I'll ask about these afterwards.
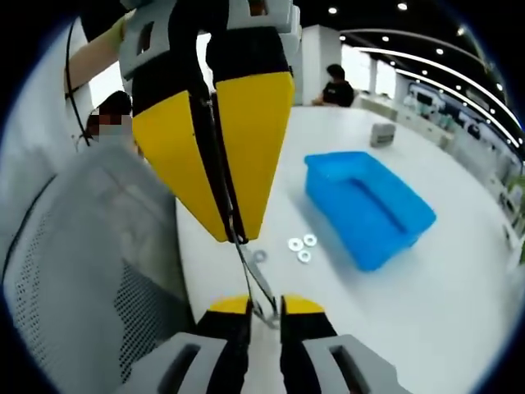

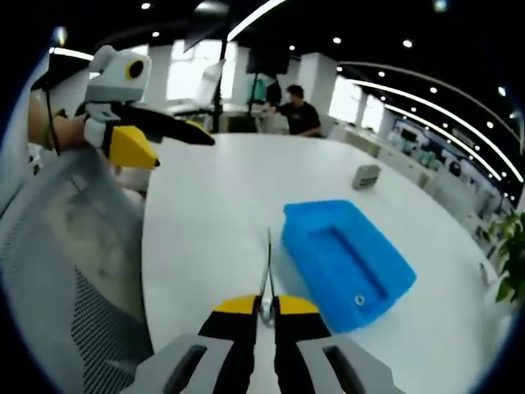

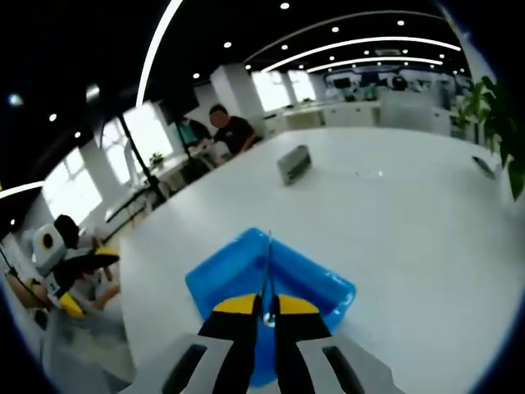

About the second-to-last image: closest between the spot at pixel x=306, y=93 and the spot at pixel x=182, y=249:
the spot at pixel x=182, y=249
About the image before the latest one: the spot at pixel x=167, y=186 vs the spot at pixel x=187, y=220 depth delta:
65 mm
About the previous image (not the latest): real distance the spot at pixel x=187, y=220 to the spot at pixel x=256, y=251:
116 mm
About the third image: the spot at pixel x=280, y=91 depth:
4566 mm
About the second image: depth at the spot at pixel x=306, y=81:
2974 mm
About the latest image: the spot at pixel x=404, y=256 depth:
171 mm
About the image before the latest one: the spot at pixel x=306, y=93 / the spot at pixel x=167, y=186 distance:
3892 mm
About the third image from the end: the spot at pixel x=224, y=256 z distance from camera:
182 mm
